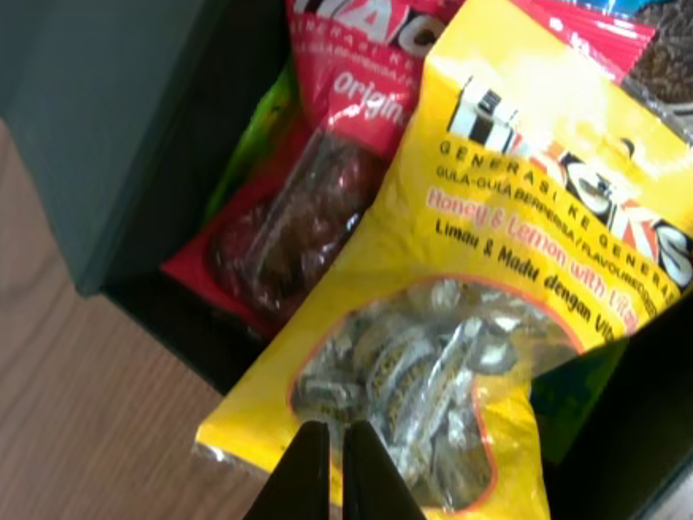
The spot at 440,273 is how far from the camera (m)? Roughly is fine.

About 0.15 meters

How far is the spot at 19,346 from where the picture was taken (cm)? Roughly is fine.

About 31 centimeters

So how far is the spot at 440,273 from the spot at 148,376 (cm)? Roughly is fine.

About 20 centimeters

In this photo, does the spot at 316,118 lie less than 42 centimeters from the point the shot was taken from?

Yes

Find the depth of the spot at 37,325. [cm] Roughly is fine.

About 31 centimeters

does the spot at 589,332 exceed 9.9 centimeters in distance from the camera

Yes

